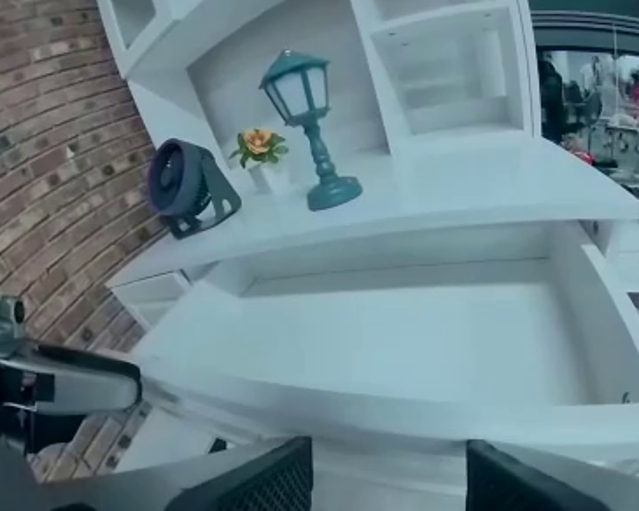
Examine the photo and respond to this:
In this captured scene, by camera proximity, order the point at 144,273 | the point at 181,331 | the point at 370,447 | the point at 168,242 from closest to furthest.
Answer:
the point at 370,447, the point at 181,331, the point at 144,273, the point at 168,242

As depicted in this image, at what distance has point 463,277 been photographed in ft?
1.042

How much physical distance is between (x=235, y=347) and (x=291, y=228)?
0.674 feet

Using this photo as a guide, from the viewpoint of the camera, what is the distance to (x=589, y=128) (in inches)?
70.43

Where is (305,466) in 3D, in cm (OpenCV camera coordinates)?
(-0.9, 7.4, 7.8)

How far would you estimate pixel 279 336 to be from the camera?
36.7cm

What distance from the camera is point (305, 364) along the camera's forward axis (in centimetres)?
29.9

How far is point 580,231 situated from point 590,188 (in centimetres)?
4.8

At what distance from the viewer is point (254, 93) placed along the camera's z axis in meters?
0.928

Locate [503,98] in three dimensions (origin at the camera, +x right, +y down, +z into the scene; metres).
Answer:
(0.434, -0.429, 0.551)

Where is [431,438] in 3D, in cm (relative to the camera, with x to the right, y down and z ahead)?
(4.3, 7.4, 8.4)

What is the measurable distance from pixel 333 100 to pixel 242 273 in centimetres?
63.9

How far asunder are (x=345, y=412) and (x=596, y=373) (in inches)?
8.19

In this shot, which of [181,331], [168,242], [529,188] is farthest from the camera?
[168,242]

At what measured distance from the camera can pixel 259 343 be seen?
0.372 m

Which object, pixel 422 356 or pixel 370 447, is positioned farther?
pixel 422 356

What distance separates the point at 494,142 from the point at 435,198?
28.9 cm

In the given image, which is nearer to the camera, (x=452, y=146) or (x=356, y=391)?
(x=356, y=391)

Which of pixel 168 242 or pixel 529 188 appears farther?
pixel 168 242

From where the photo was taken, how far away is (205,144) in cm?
99.8

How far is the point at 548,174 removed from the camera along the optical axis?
0.217m

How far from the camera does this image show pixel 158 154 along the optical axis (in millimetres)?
549

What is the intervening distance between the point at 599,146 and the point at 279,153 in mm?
3256
